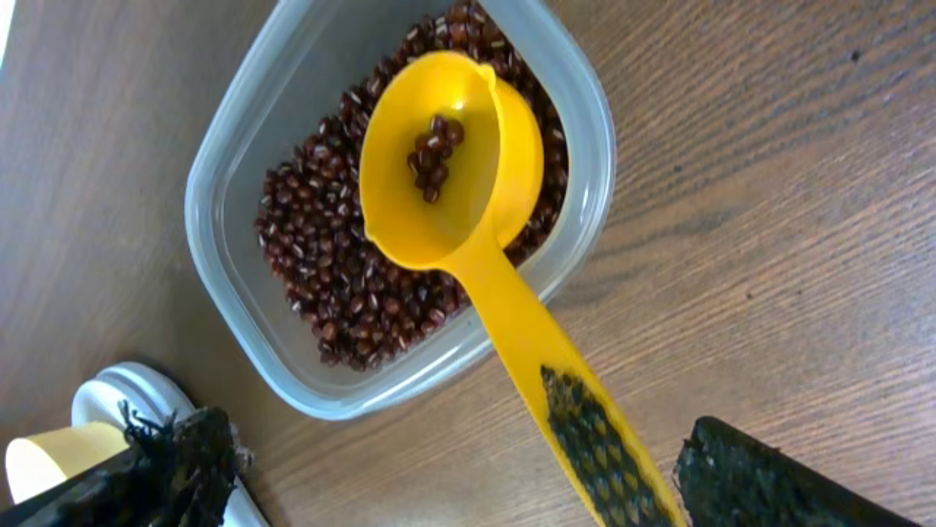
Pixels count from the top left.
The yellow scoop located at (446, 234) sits 9 cm from the gripper's fingertips.
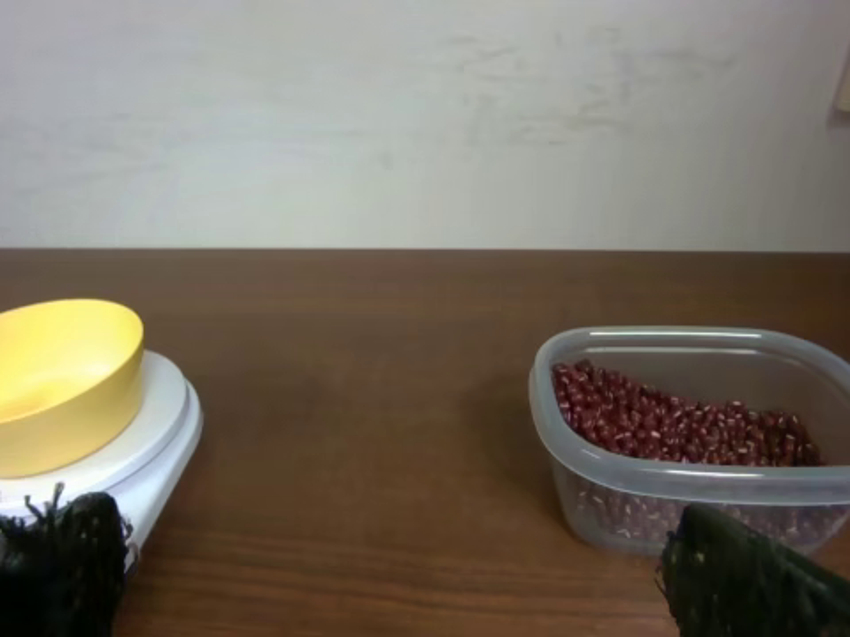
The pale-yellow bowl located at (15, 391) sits 34 cm from the gripper's fingertips.
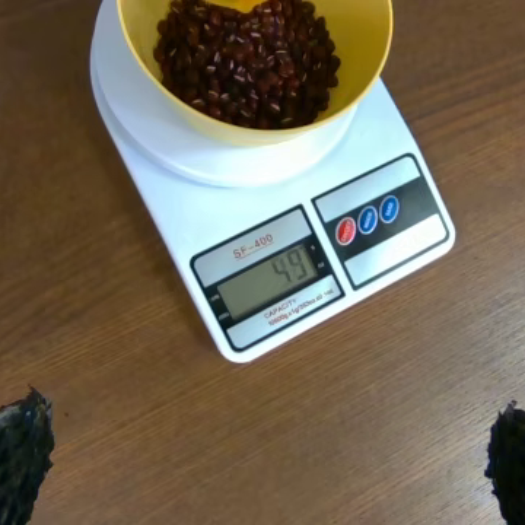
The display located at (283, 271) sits 16 cm from the gripper's fingertips.
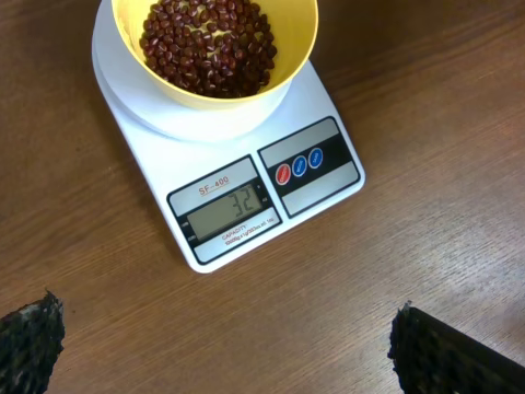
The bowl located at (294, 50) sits 19 cm from the gripper's fingertips.
